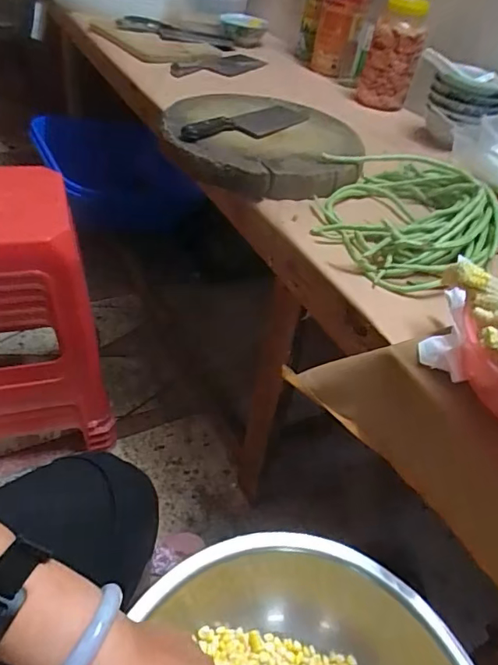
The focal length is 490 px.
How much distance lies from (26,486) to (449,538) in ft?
3.176

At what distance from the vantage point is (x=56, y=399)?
1.035m

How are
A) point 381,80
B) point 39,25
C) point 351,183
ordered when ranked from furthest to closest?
point 39,25
point 381,80
point 351,183

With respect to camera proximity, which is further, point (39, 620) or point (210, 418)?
point (210, 418)

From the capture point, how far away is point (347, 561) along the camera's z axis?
1.671 ft

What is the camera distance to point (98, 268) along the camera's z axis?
170.4cm

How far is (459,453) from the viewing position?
0.491m

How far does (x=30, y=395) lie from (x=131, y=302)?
626 millimetres

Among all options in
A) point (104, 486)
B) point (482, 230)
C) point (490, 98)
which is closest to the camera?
point (104, 486)

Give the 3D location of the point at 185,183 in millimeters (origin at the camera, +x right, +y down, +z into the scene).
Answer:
(-197, -459, 1501)

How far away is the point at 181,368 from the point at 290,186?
0.737m

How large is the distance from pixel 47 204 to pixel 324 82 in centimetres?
85.6

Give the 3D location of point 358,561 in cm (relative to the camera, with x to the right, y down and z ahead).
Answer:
(11.2, 23.6, 50.8)

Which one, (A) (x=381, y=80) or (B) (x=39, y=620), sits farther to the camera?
(A) (x=381, y=80)

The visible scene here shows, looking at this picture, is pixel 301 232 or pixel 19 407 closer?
pixel 301 232

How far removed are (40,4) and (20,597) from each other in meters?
1.751

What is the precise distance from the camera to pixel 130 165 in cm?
152.2

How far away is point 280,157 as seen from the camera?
80.5 centimetres

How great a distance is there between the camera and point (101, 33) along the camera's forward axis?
1222 mm

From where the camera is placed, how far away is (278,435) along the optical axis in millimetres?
1229

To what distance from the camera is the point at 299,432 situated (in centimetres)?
123.7

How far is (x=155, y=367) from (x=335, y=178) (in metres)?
0.796

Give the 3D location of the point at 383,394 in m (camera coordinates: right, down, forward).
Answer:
(0.147, 0.068, 0.538)
